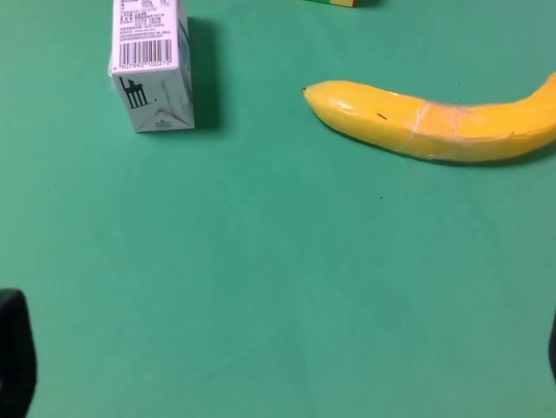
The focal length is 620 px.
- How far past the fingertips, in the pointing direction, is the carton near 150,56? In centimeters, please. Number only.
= 27.4
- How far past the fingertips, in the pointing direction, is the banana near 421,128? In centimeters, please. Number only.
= 27.1
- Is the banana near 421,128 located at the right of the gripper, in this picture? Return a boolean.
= true
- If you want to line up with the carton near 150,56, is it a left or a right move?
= left
